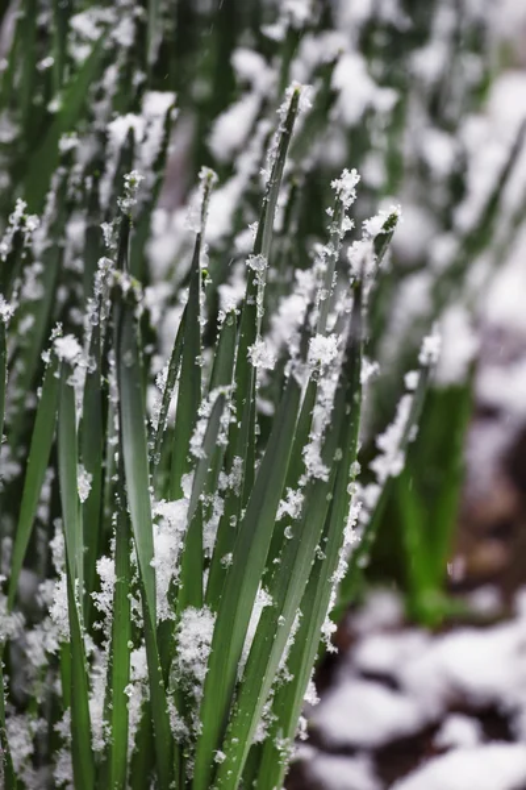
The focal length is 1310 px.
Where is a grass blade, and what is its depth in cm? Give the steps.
Pixel: (300, 558)
Edge pixels: (225, 788), (359, 286)
Apparent span = sqrt((359 - 225)^2 + (788 - 286)^2) = 520 px
Physical span ≈ 15.0 cm
Distance from the camera = focal length * physical span / apparent span = 1310 * 15.0 / 520 = 37.8 cm
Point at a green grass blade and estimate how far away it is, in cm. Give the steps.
Pixel: (140, 511)
Edge pixels: (120, 294), (167, 788)
Apparent span = sqrt((167 - 120)^2 + (788 - 294)^2) = 496 px
Physical span ≈ 14.0 cm
Distance from the camera = focal length * physical span / apparent span = 1310 * 14.0 / 496 = 37.0 cm
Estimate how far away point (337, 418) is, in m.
0.367
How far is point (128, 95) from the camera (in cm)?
51.6
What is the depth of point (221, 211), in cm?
53.4
